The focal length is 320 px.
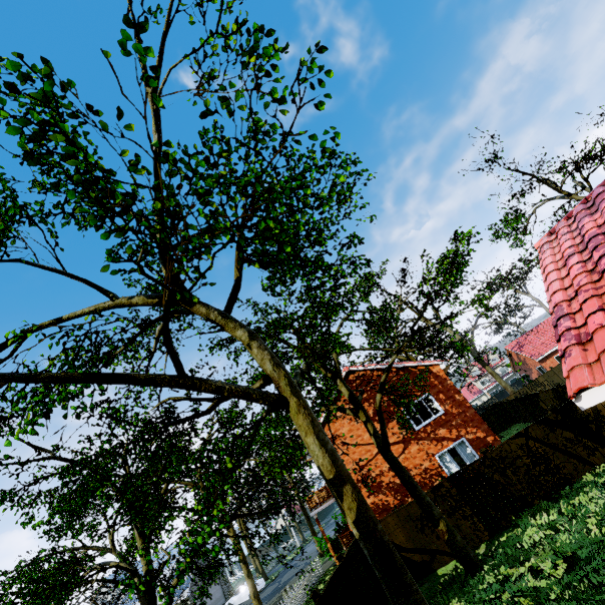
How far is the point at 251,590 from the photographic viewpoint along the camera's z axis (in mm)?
21403

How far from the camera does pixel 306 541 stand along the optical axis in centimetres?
4957

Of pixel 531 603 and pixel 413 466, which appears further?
pixel 413 466

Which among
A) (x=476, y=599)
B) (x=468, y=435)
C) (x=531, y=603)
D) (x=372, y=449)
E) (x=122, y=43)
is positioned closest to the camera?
(x=122, y=43)

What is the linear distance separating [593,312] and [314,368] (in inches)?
402

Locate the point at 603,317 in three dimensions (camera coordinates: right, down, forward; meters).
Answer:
(5.24, 0.25, 5.63)

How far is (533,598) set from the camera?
8034 mm

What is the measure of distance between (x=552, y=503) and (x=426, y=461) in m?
7.17

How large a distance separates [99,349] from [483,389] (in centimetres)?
7968

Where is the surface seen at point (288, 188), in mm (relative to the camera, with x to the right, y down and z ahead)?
(-205, -1678, 4719)

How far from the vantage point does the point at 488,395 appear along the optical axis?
70880 millimetres

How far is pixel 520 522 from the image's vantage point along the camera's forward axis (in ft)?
39.0

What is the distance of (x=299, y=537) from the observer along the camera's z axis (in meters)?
54.8

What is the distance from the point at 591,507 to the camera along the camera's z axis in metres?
9.95

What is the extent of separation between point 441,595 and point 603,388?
35.3ft

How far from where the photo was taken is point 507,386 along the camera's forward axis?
39978 millimetres

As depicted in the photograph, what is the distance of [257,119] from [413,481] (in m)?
13.0

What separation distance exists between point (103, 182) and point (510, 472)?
54.4 ft

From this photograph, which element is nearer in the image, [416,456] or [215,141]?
[215,141]

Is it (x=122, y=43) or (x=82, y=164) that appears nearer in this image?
(x=122, y=43)

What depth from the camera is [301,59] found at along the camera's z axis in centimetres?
424

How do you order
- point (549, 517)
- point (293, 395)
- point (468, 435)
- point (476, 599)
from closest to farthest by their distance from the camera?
point (293, 395) → point (476, 599) → point (549, 517) → point (468, 435)

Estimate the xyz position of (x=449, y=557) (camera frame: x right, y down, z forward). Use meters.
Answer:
(5.84, 10.17, 12.88)
